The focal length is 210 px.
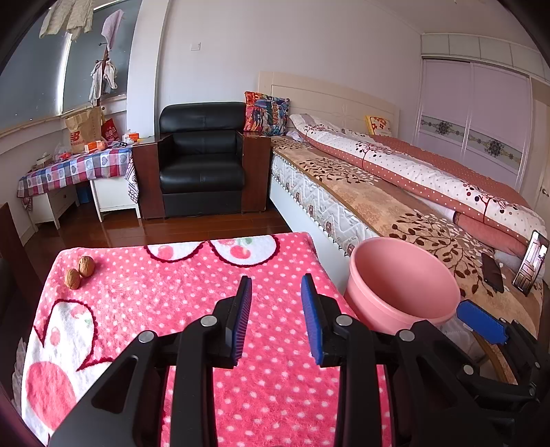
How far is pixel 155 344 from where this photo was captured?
0.204 ft

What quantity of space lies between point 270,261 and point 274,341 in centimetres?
14.6

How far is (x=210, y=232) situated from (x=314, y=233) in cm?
66.5

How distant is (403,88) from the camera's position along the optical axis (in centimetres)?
195.0

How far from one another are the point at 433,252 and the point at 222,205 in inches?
49.17

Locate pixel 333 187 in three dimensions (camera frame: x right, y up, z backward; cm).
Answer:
(21.1, 14.4, -74.8)

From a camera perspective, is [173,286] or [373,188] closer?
[173,286]

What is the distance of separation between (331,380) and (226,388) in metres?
0.114

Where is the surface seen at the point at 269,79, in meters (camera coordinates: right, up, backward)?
(-0.055, 1.301, -1.555)

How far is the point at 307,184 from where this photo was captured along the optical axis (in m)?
0.948

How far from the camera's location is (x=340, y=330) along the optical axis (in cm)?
7.3

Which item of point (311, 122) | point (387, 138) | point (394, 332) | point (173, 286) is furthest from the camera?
point (387, 138)

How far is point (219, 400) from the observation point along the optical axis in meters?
0.155

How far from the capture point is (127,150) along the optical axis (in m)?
1.026

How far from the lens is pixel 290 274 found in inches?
12.91

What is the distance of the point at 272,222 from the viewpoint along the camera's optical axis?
142.4 cm

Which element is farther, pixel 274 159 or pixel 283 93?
pixel 283 93

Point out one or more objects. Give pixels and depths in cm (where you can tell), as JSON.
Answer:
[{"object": "black armchair", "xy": [203, 162], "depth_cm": 133.4}, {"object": "bed", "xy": [395, 186], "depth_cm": 75.4}, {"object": "pink bin", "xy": [402, 279], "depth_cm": 39.5}, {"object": "cluttered checked-cloth side table", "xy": [76, 169]}, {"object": "pink dotted cloth", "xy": [193, 275], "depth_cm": 30.4}, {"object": "propped phone", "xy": [531, 263]}]
